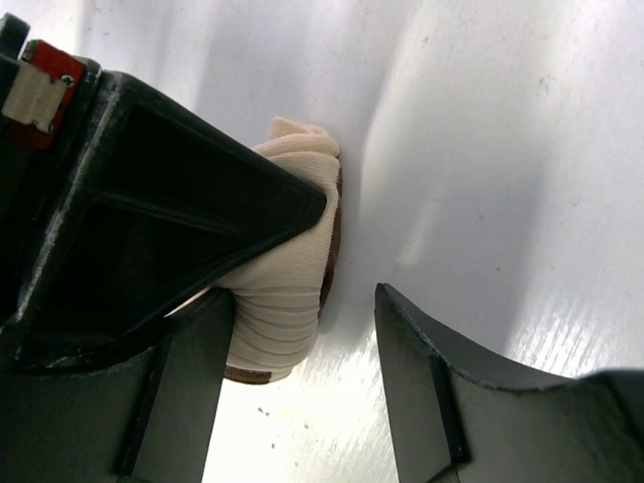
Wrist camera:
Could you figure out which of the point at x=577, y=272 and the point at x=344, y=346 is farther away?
The point at x=344, y=346

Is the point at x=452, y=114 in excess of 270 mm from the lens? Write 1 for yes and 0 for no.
0

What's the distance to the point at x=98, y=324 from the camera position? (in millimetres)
97 mm

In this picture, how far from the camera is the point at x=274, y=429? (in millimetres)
181 mm

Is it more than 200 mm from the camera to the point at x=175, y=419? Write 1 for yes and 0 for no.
0

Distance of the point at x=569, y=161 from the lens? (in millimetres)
125 mm

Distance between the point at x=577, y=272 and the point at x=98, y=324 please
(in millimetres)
142 mm

